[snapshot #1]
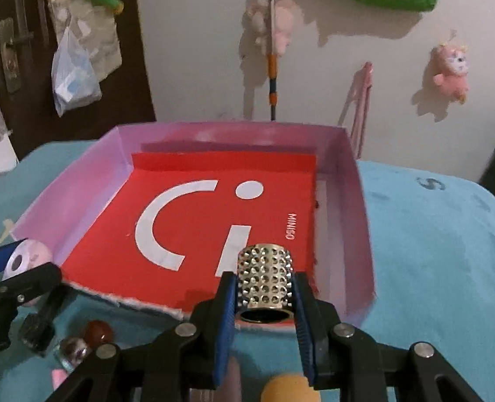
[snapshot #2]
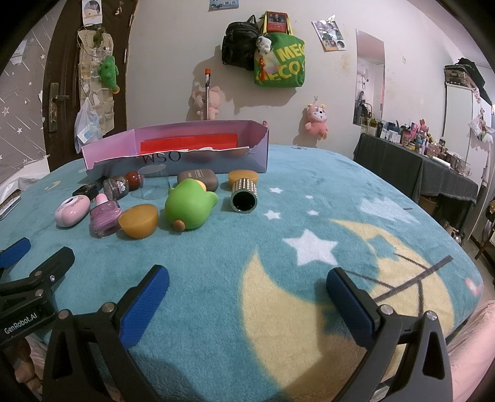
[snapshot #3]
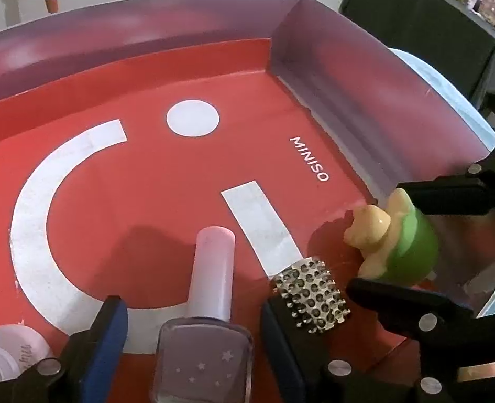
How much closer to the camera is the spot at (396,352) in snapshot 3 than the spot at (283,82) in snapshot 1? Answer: 96.7 centimeters
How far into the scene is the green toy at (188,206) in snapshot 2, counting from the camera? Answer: ~14.5 centimeters
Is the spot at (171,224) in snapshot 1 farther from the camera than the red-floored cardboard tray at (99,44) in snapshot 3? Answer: yes
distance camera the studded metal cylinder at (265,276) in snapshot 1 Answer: ~11.2 centimeters
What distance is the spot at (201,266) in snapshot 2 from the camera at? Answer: ~12.1 centimeters
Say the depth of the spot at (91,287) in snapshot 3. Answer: ~12.4 centimeters
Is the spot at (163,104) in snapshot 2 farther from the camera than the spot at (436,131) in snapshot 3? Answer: yes
